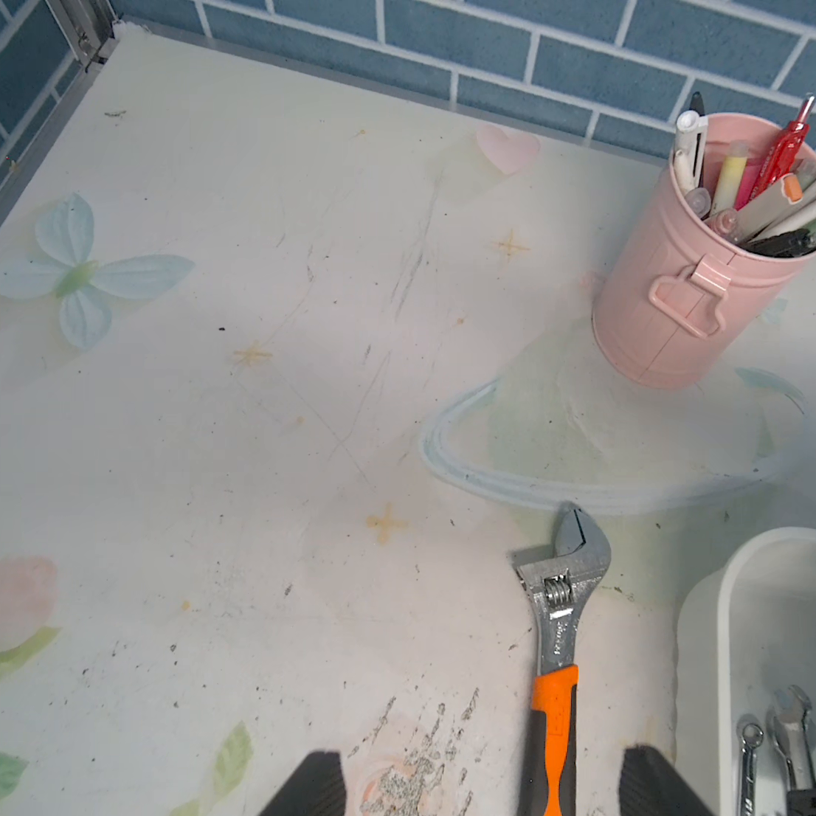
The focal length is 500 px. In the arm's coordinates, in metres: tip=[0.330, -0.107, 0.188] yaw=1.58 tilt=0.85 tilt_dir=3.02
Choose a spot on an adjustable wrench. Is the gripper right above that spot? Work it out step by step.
Adjustable wrench: pixel (563, 579)
Going straight down, the gripper lands at: (431, 701)
Error right in the picture ~ 0.072 m
Error up in the picture ~ 0.059 m
Picture right, in the arm's axes = (cos(yaw), sin(yaw)) = (cos(1.58), sin(1.58)) = (-0.009, 1.000)
Picture up, in the arm's axes = (-sin(yaw), cos(yaw)) = (-1.000, -0.009)
Move = error right * picture right + error up * picture up = 0.072 * (-0.009, 1.000) + 0.059 * (-1.000, -0.009) = (-0.060, 0.071) m
Target = tip + move = (0.330, -0.107) + (-0.060, 0.071) = (0.270, -0.036) m
Length of the move = sqrt((-0.060)**2 + 0.071**2) = 0.093 m
Lined up (within 0.02 m)? 0.093 >= 0.02, so no
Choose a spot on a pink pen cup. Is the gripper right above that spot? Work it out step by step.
Pink pen cup: pixel (685, 290)
Going straight down, the gripper lands at: (431, 701)
Error right in the picture ~ 0.126 m
Error up in the picture ~ 0.194 m
Picture right, in the arm's axes = (cos(yaw), sin(yaw)) = (cos(1.58), sin(1.58)) = (-0.009, 1.000)
Picture up, in the arm's axes = (-sin(yaw), cos(yaw)) = (-1.000, -0.009)
Move = error right * picture right + error up * picture up = 0.126 * (-0.009, 1.000) + 0.194 * (-1.000, -0.009) = (-0.195, 0.124) m
Target = tip + move = (0.330, -0.107) + (-0.195, 0.124) = (0.135, 0.017) m
Length of the move = sqrt((-0.195)**2 + 0.124**2) = 0.231 m
Lined up (within 0.02 m)? 0.231 >= 0.02, so no
